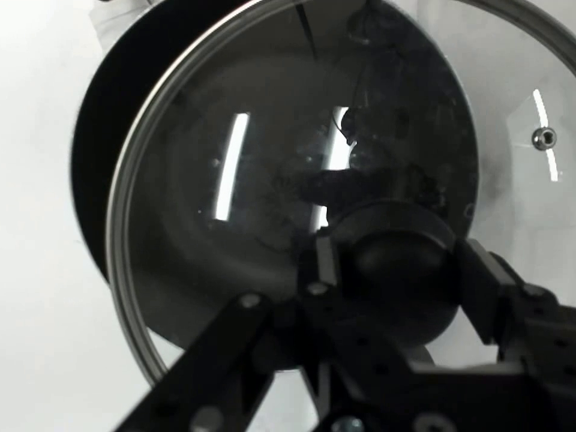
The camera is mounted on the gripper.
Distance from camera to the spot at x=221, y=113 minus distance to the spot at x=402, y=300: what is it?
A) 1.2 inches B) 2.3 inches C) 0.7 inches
B)
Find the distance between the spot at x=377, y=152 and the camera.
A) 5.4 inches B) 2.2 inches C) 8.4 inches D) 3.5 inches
C)
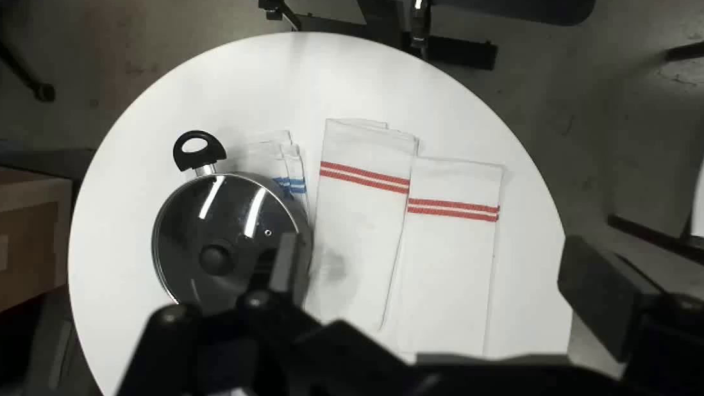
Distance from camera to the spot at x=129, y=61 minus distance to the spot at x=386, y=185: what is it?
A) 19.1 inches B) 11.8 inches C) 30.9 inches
C)
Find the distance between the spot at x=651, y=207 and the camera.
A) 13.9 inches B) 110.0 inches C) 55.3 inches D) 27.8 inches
C)
